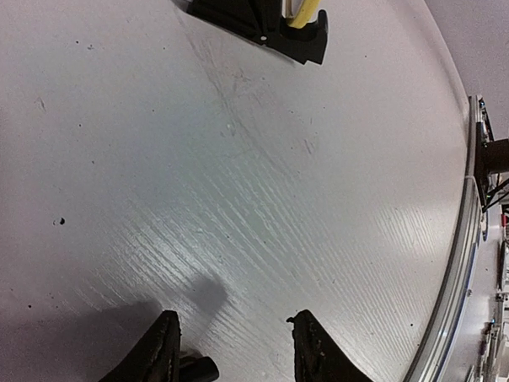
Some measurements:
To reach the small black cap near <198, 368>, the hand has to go left.
